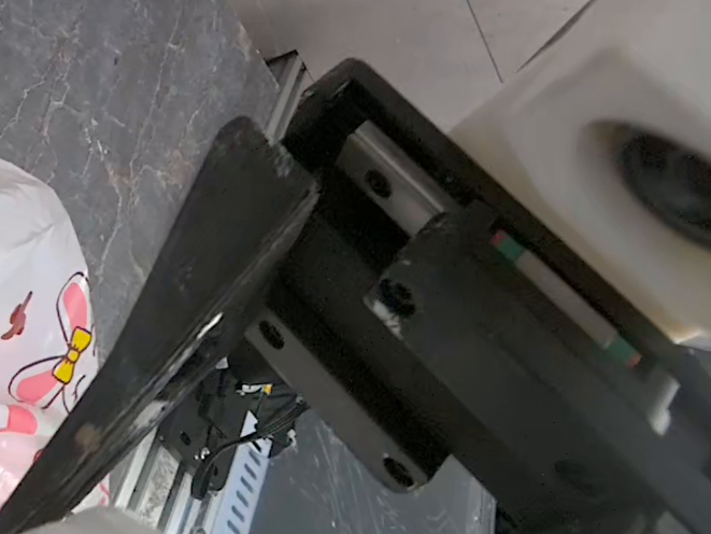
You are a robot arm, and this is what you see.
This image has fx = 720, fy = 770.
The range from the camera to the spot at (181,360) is 132 millimeters.
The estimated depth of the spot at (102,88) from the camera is 479 millimeters.
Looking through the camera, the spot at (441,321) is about 127 millimeters away.
